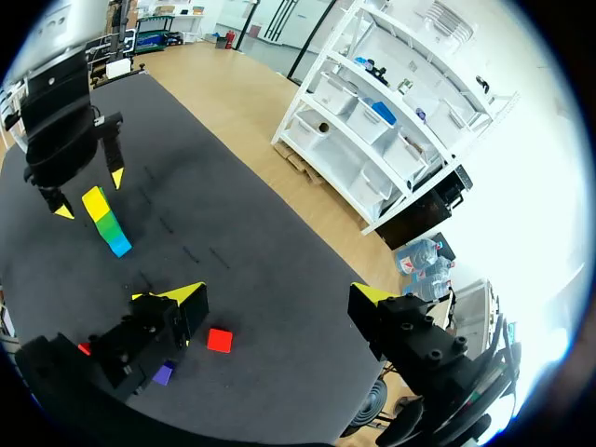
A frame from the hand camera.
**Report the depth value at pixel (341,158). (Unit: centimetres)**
165.2

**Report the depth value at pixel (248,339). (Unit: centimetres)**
25.3

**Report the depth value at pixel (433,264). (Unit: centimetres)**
126.8

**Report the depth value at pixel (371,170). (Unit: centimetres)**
139.5

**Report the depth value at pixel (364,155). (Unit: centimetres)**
165.9

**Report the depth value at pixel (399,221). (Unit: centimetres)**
141.6

